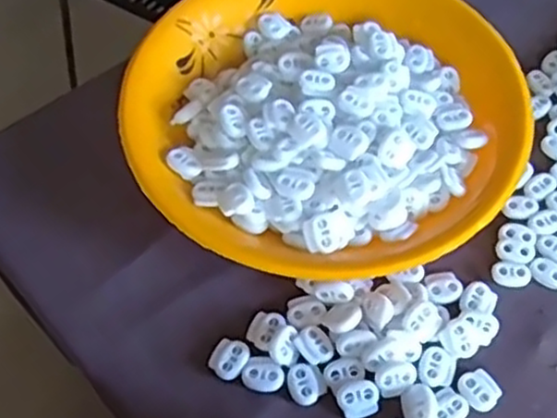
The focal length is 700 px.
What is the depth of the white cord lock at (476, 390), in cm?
37.6
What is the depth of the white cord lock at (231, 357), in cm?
37.8
